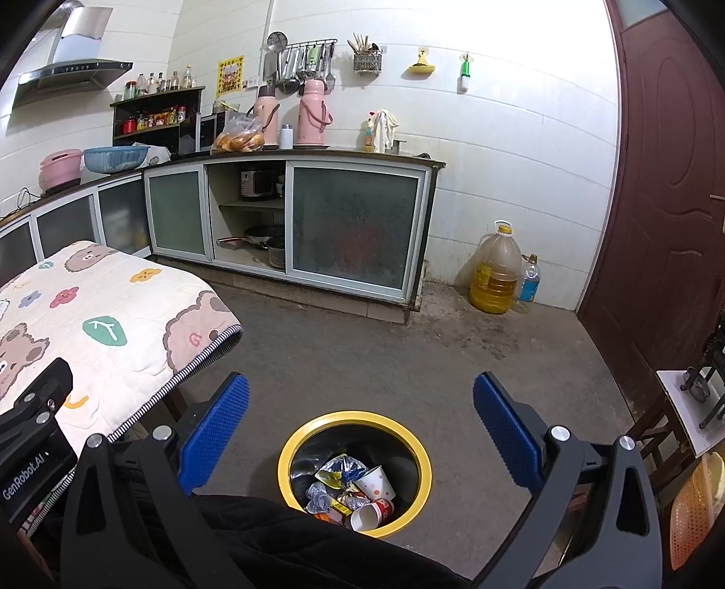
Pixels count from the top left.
The foil wrapper near (x=340, y=467) has a depth from the camera of 22 inches.
The camera sees the concrete floor near (x=372, y=354) at a depth of 44 inches.
In camera coordinates, pixel (x=601, y=278) has a depth of 49 inches.
The distance separating the concrete floor near (x=372, y=354) and the foil wrapper near (x=340, y=467) is roughly 23 inches.
Relative to the camera, the oil jug near (x=494, y=272) sits at a depth of 54 inches.
Of pixel (x=349, y=483) and pixel (x=503, y=304), the lower depth value goes to pixel (x=349, y=483).
